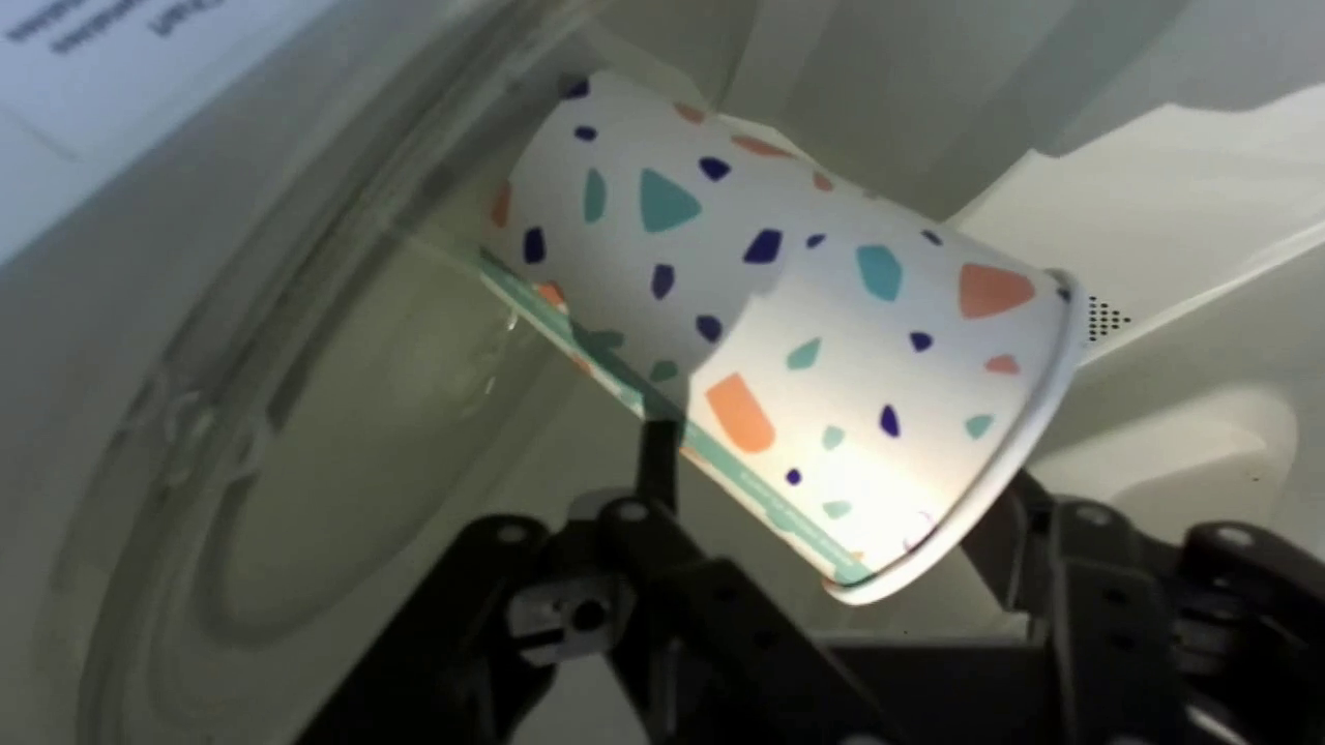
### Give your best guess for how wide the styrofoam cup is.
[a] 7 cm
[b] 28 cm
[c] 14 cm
[a]

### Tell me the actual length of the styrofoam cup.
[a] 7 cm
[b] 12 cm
[b]

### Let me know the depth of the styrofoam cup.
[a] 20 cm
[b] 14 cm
[b]

